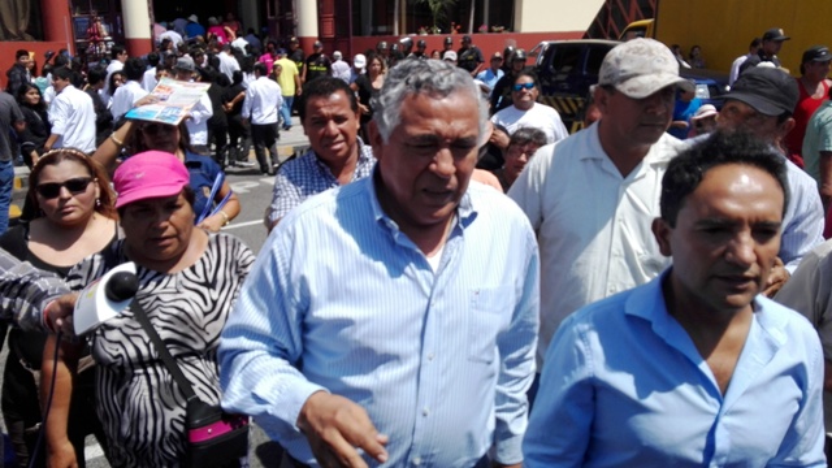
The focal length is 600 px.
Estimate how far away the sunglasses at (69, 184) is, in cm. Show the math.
Edges: (35, 189), (93, 179)
True size ≈ 15.4 cm
Apparent size = sqrt((93 - 35)^2 + (189 - 179)^2) = 59 px
Distance from the camera = focal length * true size / apparent size = 600 * 15.4 / 59 = 156.6 cm
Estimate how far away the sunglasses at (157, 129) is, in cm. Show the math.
Edges: (142, 129), (176, 129)
True size ≈ 14.2 cm
Apparent size = 176 - 142 = 34 px
Distance from the camera = focal length * true size / apparent size = 600 * 14.2 / 34 = 250.6 cm
